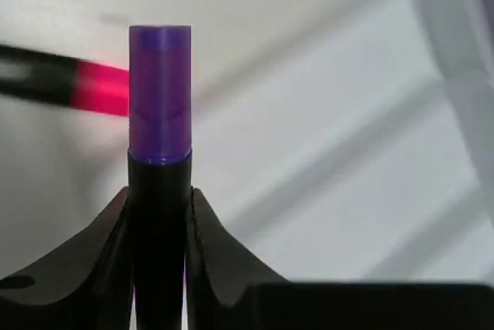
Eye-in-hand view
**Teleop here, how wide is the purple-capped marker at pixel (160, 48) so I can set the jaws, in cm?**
1.4

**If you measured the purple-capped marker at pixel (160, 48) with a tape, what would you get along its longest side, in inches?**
1.3

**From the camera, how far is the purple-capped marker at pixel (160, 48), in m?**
0.103

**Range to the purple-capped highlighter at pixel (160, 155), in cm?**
11.2

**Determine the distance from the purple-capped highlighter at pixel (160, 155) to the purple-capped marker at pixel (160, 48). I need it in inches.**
1.0

